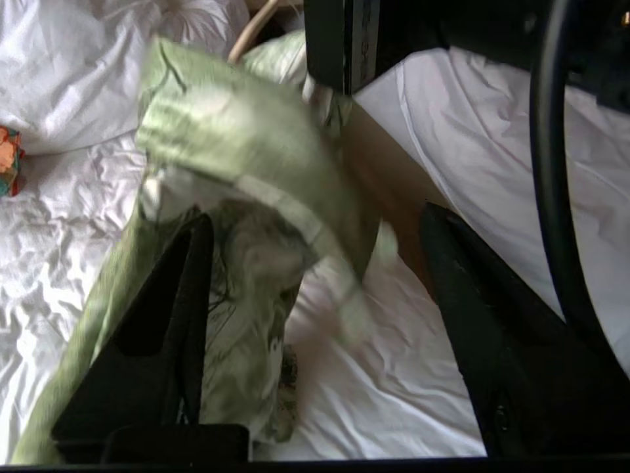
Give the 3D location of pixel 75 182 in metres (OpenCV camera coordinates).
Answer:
(-0.476, -0.107, 0.795)

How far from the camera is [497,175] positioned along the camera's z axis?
1.215 meters

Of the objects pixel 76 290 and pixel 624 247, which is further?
pixel 624 247

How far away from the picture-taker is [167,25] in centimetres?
91.0

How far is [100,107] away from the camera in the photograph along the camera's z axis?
2.655ft

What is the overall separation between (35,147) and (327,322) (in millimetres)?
656

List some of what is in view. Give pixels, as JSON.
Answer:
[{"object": "shirt", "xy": [245, 151]}]

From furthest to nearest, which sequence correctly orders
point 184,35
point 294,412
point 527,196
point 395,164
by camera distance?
point 395,164 > point 527,196 > point 184,35 > point 294,412

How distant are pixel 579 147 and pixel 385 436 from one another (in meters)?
1.003

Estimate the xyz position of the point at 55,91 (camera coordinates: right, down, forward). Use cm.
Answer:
(-49.0, -27.3, 75.1)

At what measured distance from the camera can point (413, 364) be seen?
74.1cm

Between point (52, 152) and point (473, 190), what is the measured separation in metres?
1.081

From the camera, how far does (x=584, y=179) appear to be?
1175 mm

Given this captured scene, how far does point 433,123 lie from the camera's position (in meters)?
1.292

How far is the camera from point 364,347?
737mm

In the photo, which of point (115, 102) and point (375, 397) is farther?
point (115, 102)

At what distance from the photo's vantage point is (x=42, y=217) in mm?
733

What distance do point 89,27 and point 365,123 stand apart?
3.719 ft
